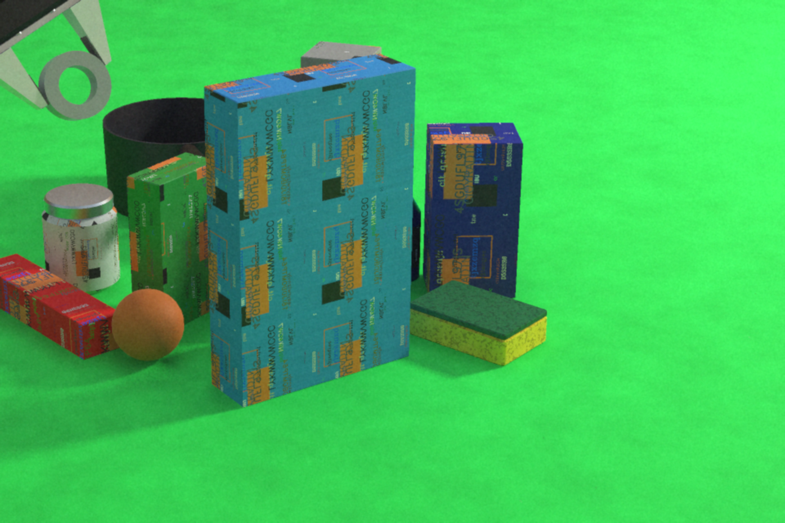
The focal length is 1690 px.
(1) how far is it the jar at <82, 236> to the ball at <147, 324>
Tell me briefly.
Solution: About 0.19 m, straight-line.
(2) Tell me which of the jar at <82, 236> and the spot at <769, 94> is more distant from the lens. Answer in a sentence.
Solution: The spot at <769, 94> lies farther out.
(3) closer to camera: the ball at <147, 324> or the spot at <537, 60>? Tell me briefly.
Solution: the ball at <147, 324>
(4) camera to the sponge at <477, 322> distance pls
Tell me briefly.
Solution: Approximately 1.59 m.
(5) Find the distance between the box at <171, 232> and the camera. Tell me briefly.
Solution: Roughly 1.60 m.
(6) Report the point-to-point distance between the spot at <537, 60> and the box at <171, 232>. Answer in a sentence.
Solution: I'd say 1.05 m.
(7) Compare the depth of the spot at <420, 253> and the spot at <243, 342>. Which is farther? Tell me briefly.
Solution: Looks like the spot at <420, 253>.
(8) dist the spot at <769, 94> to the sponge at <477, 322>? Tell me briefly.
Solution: Just about 0.96 m.
